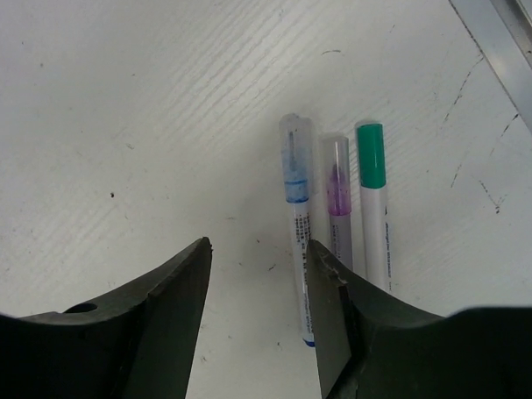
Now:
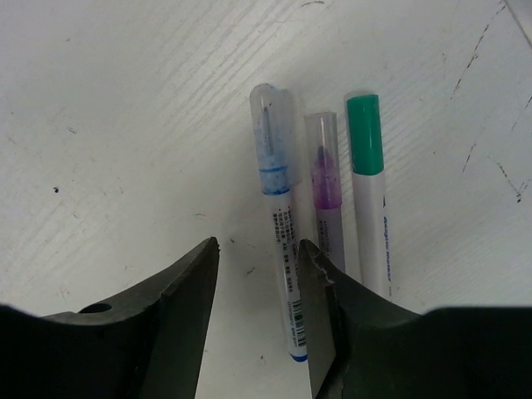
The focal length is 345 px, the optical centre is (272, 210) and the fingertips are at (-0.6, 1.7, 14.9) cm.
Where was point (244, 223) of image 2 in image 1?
[268, 226]
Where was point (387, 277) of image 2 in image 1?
[388, 274]
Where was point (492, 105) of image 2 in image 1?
[474, 134]
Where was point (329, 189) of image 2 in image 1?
[341, 199]
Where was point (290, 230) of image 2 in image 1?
[308, 232]
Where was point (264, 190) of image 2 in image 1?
[287, 199]
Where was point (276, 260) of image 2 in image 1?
[295, 258]
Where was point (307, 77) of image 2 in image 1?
[323, 107]
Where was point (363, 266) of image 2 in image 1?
[367, 264]
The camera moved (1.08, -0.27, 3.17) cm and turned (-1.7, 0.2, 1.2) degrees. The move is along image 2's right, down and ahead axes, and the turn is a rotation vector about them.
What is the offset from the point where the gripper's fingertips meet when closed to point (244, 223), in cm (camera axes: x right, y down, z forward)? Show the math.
Match in image 1: (268, 226)
Lens distortion: small
With the camera's turn undone = (268, 226) rotated by (1.7, -0.2, -1.2) degrees = (267, 216)
Shift in x = 267 - 244 = 23 px
Pixels from centre = 267 - 272 = -5 px
Depth = (focal length × move right - pixels from centre × move ahead) / shift = (345 × 1.08 - (-5) × 3.17) / 23 = (372.6 - (-15.85)) / 23 = 388.45 / 23 = 16.9 cm
Right of the camera = (x - centre x) × depth / focal length = (244 - 272) × 16.9 / 345 = -1.4 cm
Down from the camera = (y - centre y) × depth / focal length = (223 - 210) × 16.9 / 345 = 0.6 cm
Offset = (right, down, depth) - fingertips = (-1.4, 0.6, 16.9) - (-0.6, 1.7, 14.9) = (-0.8, -1.1, 2.0) cm
Between the fingers? no
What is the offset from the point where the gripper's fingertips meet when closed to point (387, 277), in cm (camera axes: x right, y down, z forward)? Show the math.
Match in image 1: (388, 274)
Lens distortion: small
With the camera's turn undone = (388, 274) rotated by (1.7, -0.2, -1.2) degrees = (387, 261)
Shift in y = 261 - 277 = -16 px
Pixels from centre = 261 - 210 = 51 px
Depth = (focal length × move down - pixels from centre × move ahead) / shift = (345 × (-0.27) - 51 × 3.17) / (-16) = (-93.15 - 161.67) / (-16) = -254.82 / (-16) = 15.9 cm
Right of the camera = (x - centre x) × depth / focal length = (387 - 272) × 15.9 / 345 = 5.3 cm
Down from the camera = (y - centre y) × depth / focal length = (277 - 210) × 15.9 / 345 = 3.1 cm
Offset = (right, down, depth) - fingertips = (5.3, 3.1, 15.9) - (-0.6, 1.7, 14.9) = (5.9, 1.4, 1.0) cm
Between the fingers? no
